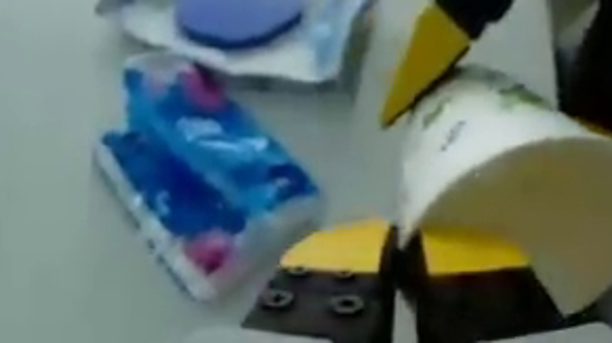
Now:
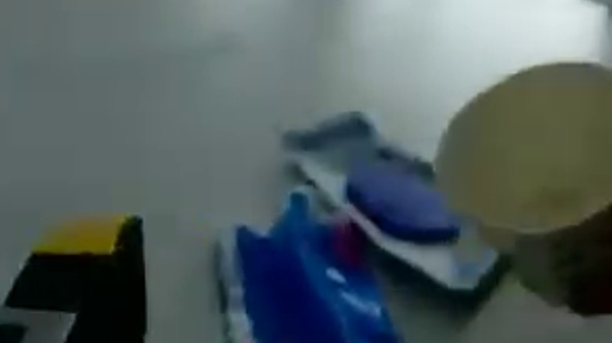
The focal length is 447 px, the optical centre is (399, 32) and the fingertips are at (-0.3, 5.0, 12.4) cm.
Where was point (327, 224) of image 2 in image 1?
[173, 80]
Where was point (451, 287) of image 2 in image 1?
[316, 78]
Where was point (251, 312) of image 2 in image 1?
[159, 215]
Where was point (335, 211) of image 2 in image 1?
[174, 61]
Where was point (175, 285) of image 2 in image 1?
[91, 229]
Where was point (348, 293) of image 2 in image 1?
[227, 142]
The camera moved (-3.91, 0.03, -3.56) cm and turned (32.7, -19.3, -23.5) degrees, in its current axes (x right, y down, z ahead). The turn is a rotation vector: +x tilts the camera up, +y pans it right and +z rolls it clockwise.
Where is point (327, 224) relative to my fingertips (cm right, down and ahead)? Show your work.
In image 1: (173, 80)
Lens distortion: too large to triangulate
Estimated depth ≈ 28.3 cm
Right of the camera ≈ -4.9 cm
Down from the camera ≈ 13.1 cm
From the fingertips = (right, down, depth) - fingertips = (-4.9, 13.1, 28.3) - (-0.3, 5.0, 12.4) = (-4.6, 8.1, 15.9) cm
Between the fingers? no
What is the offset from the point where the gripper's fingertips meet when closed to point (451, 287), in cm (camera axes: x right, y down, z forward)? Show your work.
In image 1: (316, 78)
Lens distortion: too large to triangulate
Estimated depth ≈ 26.3 cm
Right of the camera ≈ 3.5 cm
Down from the camera ≈ 17.0 cm
From the fingertips = (right, down, depth) - fingertips = (3.5, 17.0, 26.3) - (-0.3, 5.0, 12.4) = (3.8, 12.0, 13.9) cm
Between the fingers? no
